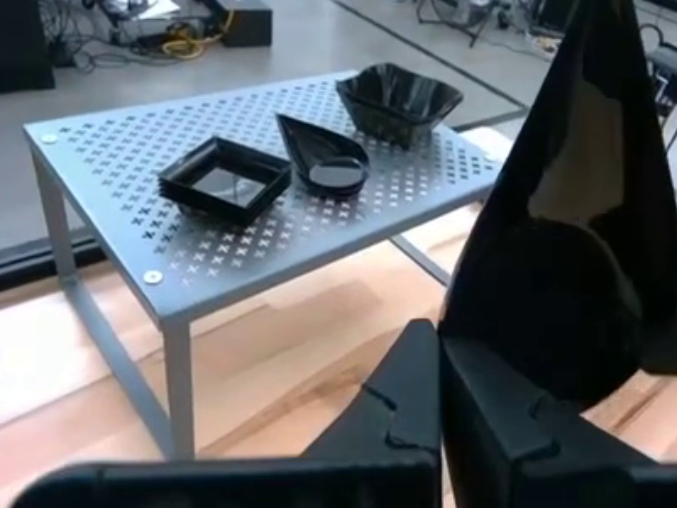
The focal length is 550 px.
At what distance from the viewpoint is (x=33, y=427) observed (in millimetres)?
410

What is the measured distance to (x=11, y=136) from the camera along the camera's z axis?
2.247m

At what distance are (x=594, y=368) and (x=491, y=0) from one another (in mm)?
4504

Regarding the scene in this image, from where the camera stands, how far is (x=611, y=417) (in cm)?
46.0

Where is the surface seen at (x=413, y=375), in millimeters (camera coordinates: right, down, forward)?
(11, 18, 80)

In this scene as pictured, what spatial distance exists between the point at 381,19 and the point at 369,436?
13.830 feet

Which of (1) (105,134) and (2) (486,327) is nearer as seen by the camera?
(2) (486,327)

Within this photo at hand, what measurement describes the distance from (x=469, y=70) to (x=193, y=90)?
1.705 m

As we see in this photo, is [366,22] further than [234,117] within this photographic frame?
Yes

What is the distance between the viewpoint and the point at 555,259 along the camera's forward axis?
105 millimetres

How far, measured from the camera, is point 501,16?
13.539 feet

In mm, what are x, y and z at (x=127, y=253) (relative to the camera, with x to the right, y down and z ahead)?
(-121, -1, 330)

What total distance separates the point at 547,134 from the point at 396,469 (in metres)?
0.074

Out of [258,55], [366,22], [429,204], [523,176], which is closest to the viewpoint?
[523,176]

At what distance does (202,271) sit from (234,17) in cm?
308.1

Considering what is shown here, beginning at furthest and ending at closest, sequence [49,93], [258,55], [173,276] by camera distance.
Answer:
[258,55], [49,93], [173,276]

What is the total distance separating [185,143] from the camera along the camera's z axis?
43.3cm

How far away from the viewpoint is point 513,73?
136.34 inches

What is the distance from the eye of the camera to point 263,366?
0.469m

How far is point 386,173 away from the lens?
1.426 ft

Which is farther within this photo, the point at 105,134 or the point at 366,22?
the point at 366,22

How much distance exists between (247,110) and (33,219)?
166.8 cm

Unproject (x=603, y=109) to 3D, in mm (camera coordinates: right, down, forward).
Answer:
(45, -25, 89)
